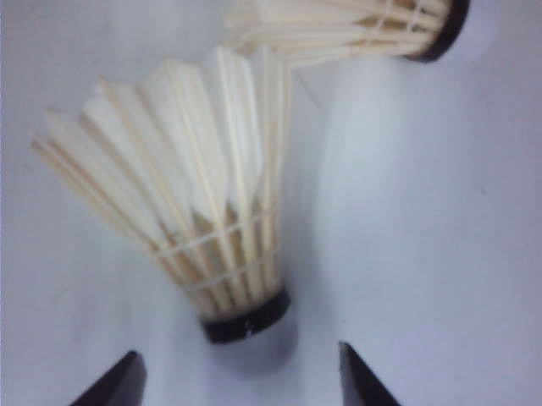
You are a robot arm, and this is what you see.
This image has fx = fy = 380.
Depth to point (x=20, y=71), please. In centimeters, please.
12.9
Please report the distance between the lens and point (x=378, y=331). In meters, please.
0.128
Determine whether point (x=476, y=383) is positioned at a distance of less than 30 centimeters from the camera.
yes
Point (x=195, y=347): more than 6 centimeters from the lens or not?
yes
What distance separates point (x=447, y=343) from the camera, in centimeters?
12.9
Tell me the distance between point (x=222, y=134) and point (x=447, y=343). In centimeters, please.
10.3
